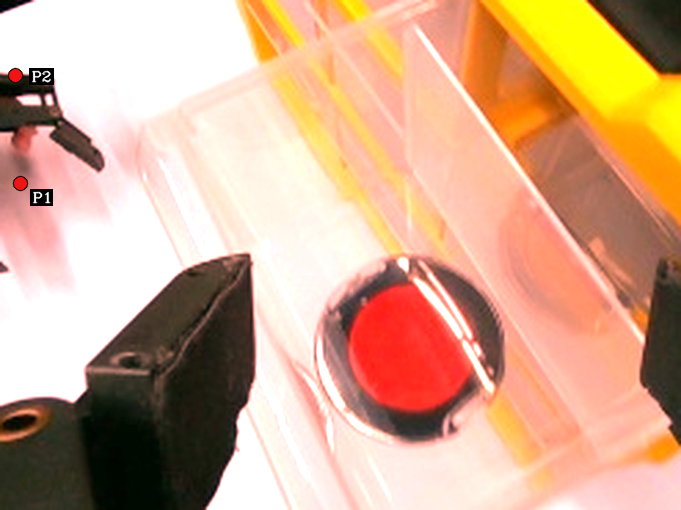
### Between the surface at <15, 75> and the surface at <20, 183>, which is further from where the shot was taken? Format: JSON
{"estimate": "surface at <20, 183>"}

